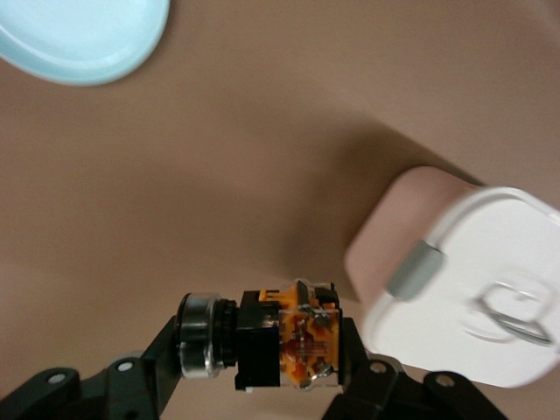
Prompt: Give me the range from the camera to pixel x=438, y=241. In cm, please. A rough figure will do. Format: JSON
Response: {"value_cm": 33}

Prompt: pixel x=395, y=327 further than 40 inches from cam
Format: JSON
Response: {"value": false}

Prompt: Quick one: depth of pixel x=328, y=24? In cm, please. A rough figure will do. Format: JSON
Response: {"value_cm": 36}

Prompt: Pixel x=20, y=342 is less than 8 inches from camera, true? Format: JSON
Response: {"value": false}

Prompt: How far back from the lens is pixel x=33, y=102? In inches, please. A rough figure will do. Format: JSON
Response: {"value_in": 13}

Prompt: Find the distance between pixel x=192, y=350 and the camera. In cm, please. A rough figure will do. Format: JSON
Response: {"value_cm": 13}

